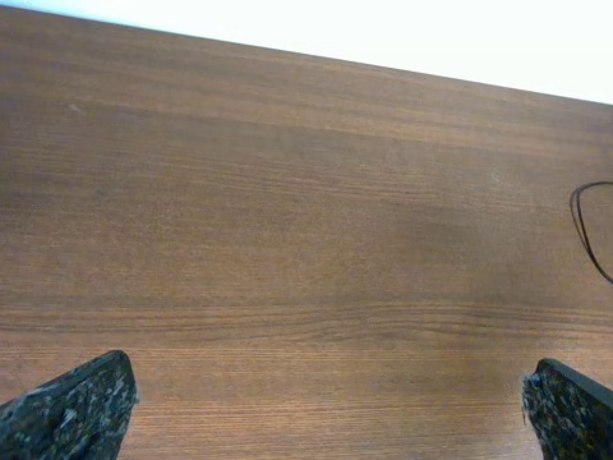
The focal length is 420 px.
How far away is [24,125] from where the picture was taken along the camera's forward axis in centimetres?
46.5

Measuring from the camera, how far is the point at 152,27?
0.578 meters

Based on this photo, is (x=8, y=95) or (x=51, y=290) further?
(x=8, y=95)

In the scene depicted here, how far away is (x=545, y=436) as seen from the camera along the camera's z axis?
86 millimetres

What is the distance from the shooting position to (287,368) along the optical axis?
0.382 meters

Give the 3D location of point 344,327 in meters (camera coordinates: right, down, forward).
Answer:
(0.038, 0.097, 0.410)

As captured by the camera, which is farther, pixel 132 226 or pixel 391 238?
pixel 391 238

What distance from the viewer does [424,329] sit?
42.3cm

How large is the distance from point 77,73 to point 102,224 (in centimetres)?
21.6

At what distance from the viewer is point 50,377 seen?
349 millimetres

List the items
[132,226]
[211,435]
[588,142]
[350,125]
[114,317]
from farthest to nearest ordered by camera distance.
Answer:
1. [588,142]
2. [350,125]
3. [132,226]
4. [114,317]
5. [211,435]

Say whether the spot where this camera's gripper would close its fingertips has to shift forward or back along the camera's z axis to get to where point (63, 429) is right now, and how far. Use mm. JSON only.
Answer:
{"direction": "back", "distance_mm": 21}

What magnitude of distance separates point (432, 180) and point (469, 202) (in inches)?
2.18

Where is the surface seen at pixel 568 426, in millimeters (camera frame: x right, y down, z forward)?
(53, 40, 78)

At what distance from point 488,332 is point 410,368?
103 mm

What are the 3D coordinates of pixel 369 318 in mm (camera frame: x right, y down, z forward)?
(65, 90, 419)

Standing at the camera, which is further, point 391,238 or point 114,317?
point 391,238

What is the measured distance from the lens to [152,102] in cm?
51.2

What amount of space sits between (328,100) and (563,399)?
53.4cm

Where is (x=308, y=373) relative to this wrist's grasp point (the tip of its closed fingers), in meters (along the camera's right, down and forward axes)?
(-0.004, 0.098, 0.288)

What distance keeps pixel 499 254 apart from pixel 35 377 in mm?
481

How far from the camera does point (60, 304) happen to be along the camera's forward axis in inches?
14.92

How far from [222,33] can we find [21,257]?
38.3cm

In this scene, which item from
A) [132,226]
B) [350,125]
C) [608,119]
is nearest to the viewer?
[132,226]

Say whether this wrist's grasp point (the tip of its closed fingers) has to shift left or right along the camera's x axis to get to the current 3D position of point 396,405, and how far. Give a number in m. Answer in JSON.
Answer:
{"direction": "right", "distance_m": 0.077}

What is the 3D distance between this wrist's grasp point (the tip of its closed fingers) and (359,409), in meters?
0.309

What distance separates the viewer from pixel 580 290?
18.96 inches
